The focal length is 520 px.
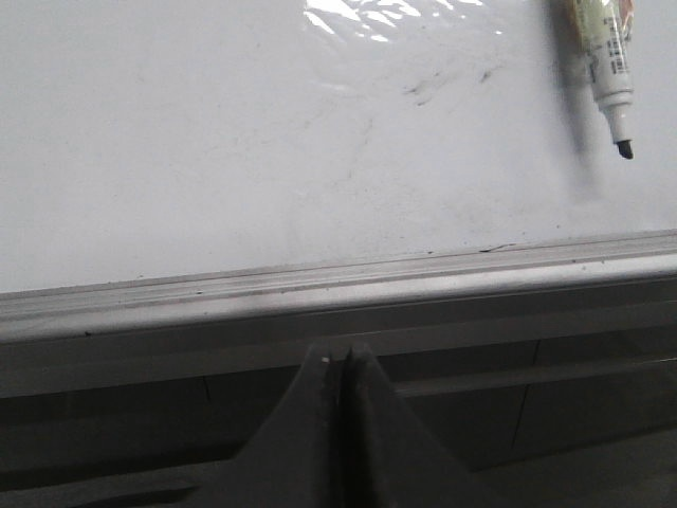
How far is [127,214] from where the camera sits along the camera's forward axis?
202 millimetres

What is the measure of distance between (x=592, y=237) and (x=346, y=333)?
11.3 centimetres

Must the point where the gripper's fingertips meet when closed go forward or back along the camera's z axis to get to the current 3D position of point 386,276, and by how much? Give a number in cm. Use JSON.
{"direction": "forward", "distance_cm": 8.4}

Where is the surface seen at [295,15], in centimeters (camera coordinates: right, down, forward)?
(-1.8, -8.8, 21.3)

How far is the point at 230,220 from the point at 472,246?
98 mm

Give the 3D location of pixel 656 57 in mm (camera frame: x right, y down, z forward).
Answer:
(138, -76, 229)

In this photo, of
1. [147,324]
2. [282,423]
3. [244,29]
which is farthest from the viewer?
[244,29]

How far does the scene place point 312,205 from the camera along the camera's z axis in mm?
209

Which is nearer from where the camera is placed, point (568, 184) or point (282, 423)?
point (282, 423)

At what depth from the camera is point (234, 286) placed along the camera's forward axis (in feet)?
0.632

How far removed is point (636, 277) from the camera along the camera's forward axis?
0.687ft

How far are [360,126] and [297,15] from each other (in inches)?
2.03

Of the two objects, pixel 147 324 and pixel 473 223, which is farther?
pixel 473 223

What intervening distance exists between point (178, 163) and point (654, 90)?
20.4cm

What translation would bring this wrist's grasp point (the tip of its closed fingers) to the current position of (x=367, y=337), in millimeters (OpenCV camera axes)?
(11, 7, 83)

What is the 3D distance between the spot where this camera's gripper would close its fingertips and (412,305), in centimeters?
8.5

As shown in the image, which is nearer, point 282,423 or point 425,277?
point 282,423

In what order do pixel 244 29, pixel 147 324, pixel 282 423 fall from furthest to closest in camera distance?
pixel 244 29 > pixel 147 324 > pixel 282 423

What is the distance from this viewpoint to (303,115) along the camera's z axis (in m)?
0.210

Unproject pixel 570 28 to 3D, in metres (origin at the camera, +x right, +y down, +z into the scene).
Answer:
(0.101, -0.089, 0.230)

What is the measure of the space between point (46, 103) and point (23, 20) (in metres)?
0.033

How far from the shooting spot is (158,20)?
0.205 meters

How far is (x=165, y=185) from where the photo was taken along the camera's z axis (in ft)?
0.670

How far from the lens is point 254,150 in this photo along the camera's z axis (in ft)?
0.684

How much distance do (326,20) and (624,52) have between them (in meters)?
0.125

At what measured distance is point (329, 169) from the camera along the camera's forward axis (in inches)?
8.26

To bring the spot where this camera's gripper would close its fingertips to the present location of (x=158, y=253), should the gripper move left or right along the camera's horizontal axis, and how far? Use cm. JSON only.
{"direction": "left", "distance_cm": 6.9}
